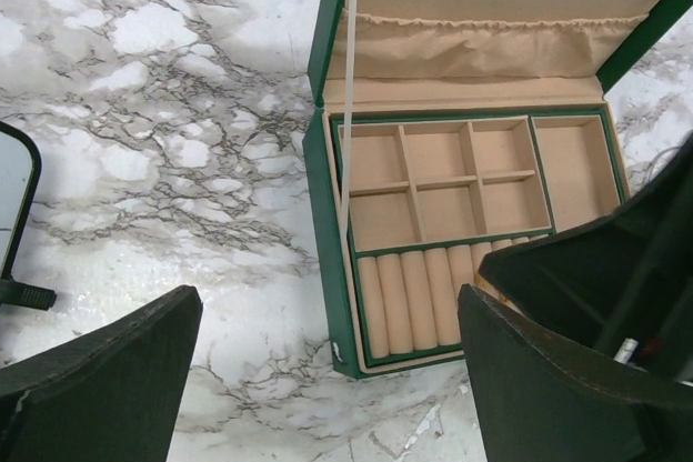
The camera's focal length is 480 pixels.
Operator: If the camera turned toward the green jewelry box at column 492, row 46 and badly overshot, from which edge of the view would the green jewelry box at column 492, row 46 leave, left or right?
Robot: Left.
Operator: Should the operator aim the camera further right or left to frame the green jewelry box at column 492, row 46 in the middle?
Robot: Right.
